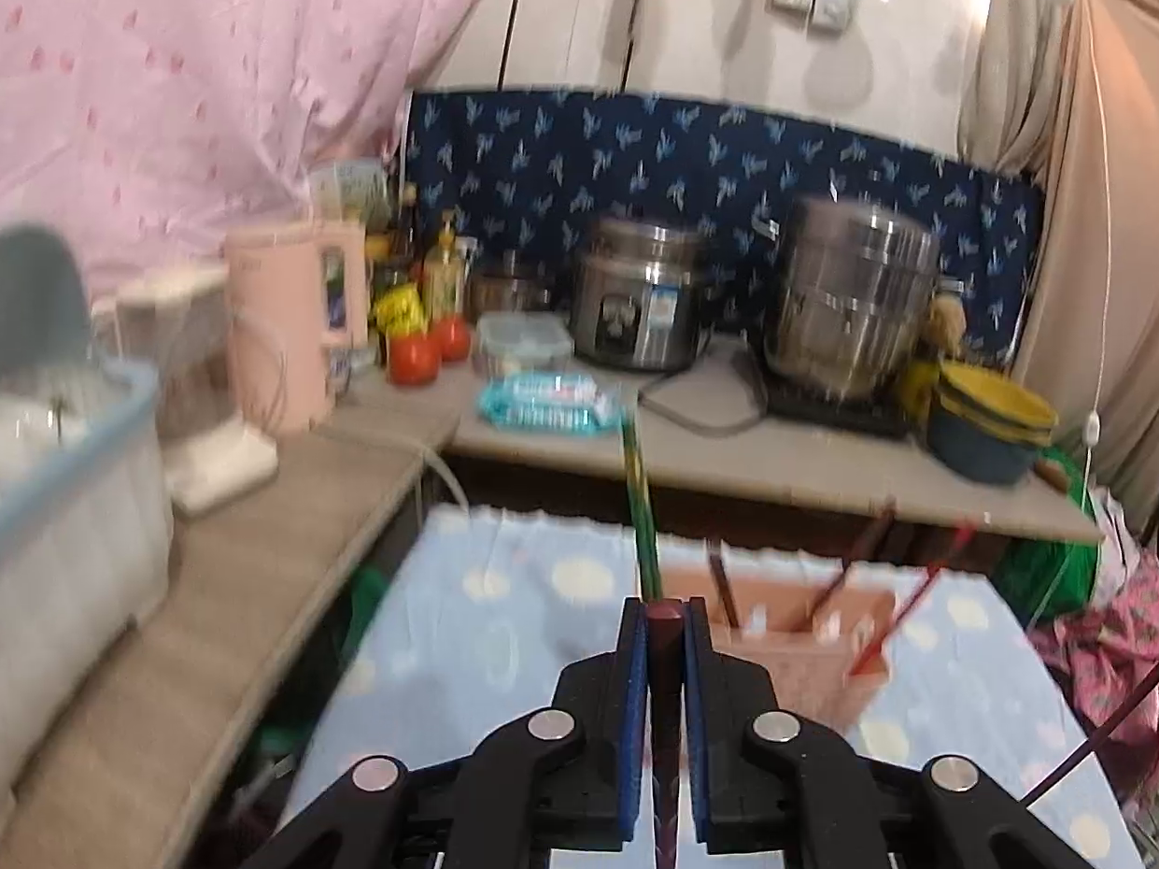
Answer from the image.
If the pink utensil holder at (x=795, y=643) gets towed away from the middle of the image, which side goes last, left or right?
Left.
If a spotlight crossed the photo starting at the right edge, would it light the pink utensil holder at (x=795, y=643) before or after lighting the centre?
Before.
